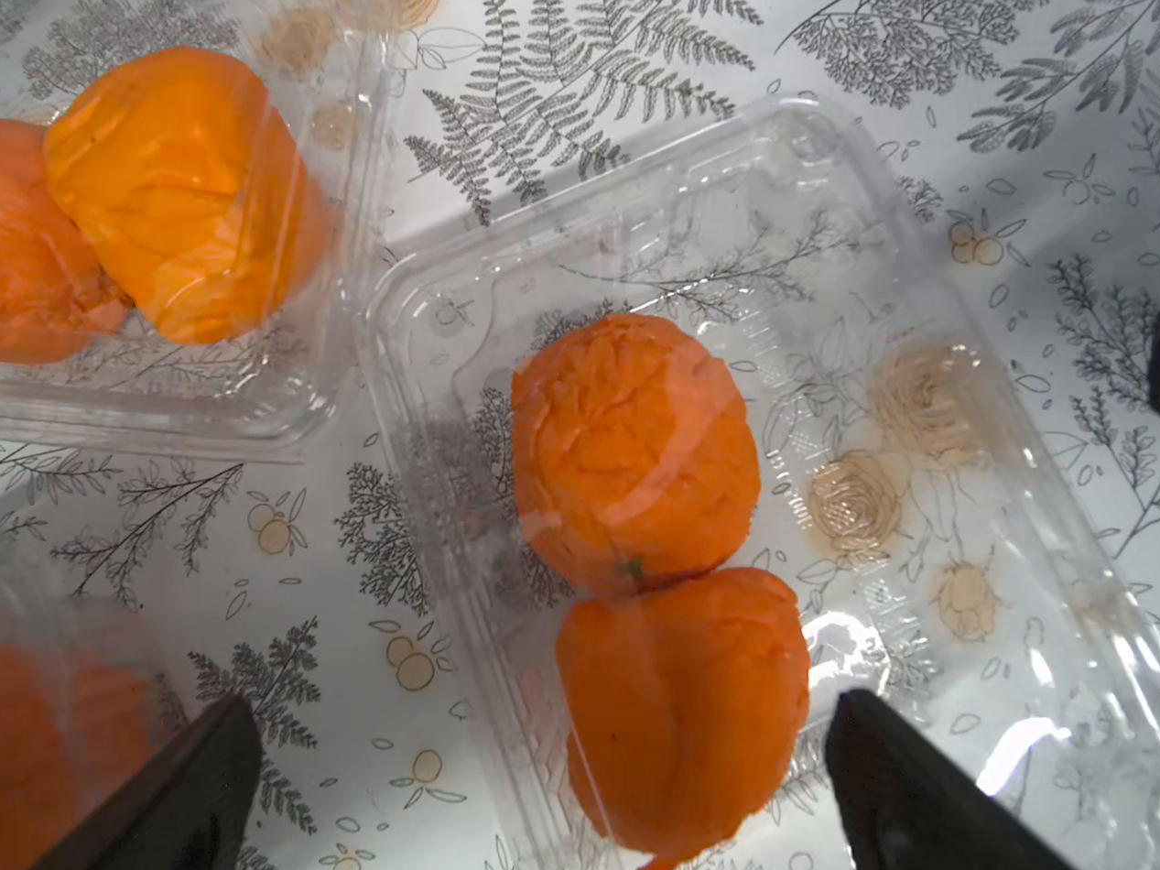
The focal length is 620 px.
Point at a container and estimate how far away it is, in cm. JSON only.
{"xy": [749, 237], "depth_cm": 20.7}
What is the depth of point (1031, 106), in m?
0.211
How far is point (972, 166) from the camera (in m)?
0.207
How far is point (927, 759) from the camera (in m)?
0.077
